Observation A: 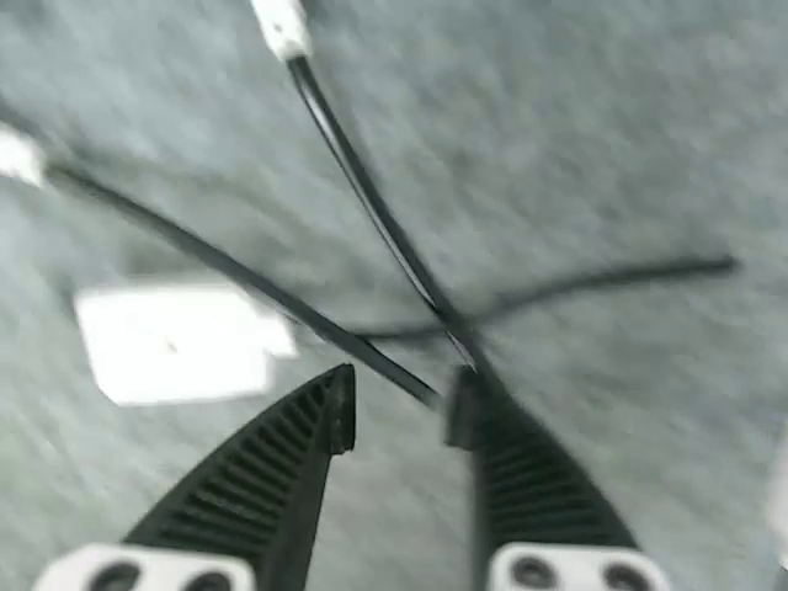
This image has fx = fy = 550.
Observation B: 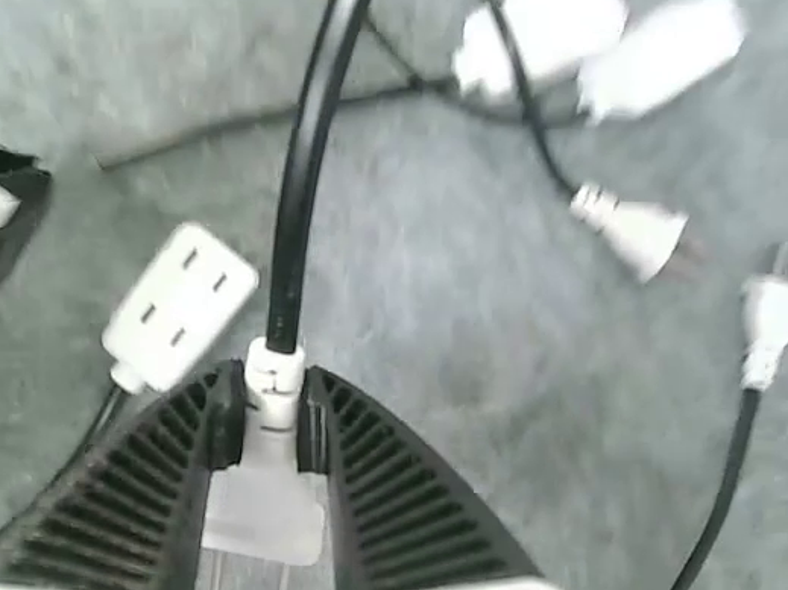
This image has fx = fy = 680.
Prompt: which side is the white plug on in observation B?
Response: left

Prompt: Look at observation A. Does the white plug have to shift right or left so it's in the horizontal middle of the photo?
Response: right

